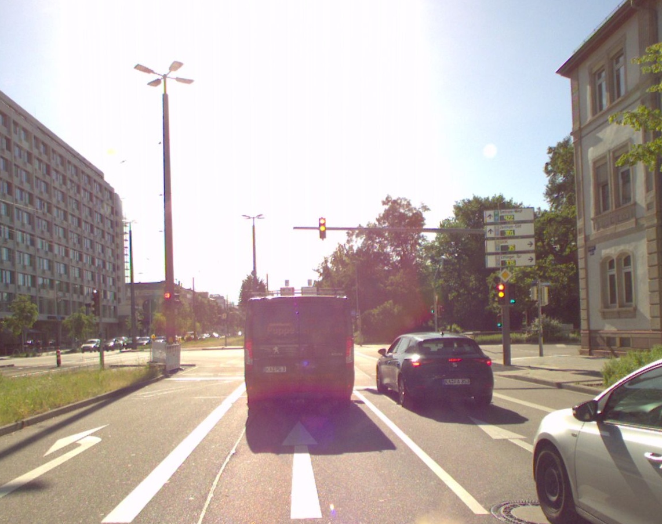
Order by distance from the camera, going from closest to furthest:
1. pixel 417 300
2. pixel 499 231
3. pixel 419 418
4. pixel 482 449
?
pixel 482 449 → pixel 419 418 → pixel 499 231 → pixel 417 300

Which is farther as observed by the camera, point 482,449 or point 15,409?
point 15,409

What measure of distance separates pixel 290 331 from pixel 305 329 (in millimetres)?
282

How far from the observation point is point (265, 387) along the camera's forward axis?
33.0 ft

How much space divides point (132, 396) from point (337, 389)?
19.6ft

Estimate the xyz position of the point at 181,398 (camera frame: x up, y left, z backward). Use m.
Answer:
(-3.10, 3.46, -12.41)

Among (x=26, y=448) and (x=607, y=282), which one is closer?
(x=26, y=448)

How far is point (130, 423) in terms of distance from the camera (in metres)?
9.06

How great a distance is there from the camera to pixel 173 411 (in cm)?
1041

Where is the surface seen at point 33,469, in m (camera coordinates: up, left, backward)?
(-2.31, 3.38, -5.95)

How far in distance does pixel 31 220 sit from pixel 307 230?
66.8m

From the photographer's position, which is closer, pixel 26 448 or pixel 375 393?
pixel 26 448

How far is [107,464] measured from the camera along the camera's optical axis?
626cm

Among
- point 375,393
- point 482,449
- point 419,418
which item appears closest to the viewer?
point 482,449

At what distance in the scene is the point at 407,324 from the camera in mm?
58404

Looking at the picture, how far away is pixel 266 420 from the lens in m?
9.33

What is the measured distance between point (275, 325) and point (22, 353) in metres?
58.2

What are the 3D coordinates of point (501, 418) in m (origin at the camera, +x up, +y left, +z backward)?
(-2.56, -2.78, -9.22)

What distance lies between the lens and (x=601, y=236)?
2292cm

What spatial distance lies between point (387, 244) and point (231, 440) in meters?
68.5

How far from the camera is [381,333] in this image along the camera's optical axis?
5791 centimetres

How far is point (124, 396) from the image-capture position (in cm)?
1324

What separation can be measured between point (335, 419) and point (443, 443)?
242 cm
